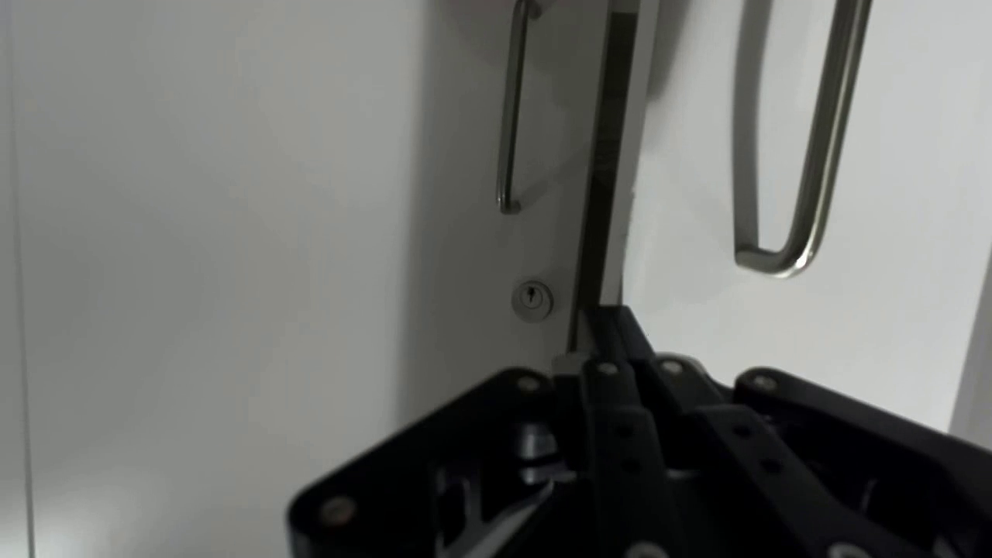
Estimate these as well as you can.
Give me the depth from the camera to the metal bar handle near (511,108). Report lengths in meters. 0.297 m
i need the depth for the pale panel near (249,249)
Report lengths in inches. 14.2 in
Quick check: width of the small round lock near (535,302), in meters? 0.024 m
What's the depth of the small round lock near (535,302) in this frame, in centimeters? 32.4 cm
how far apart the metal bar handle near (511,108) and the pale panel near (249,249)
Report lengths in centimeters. 19.0 cm
